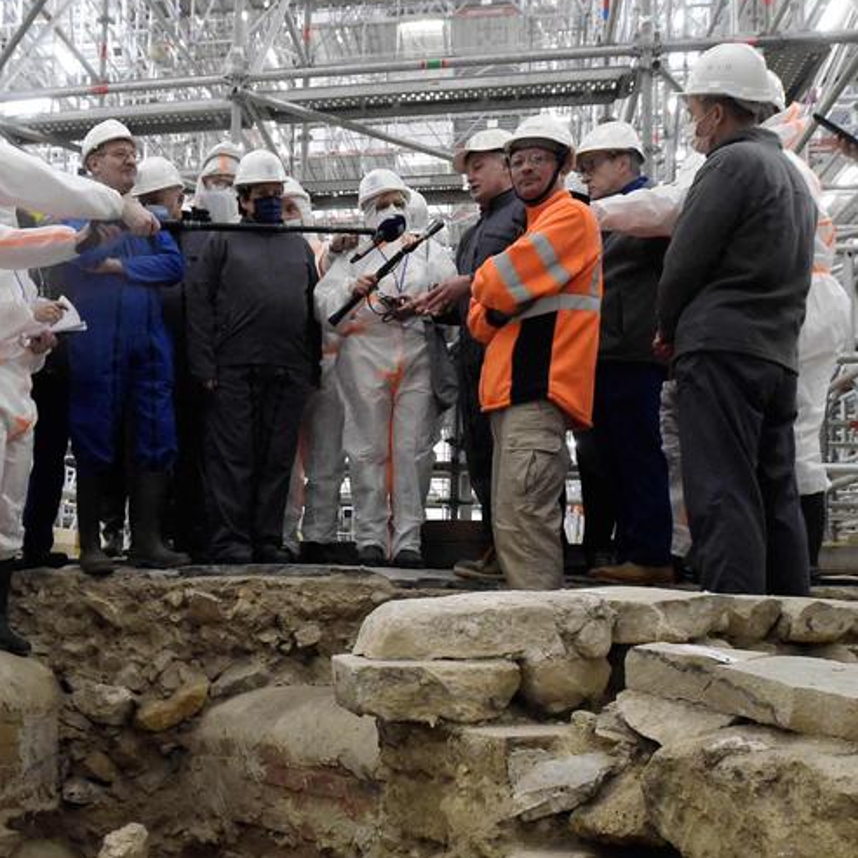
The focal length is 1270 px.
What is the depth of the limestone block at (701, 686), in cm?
270.1
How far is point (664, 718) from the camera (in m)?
2.64
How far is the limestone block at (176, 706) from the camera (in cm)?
508.2
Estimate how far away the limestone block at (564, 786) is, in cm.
266.6
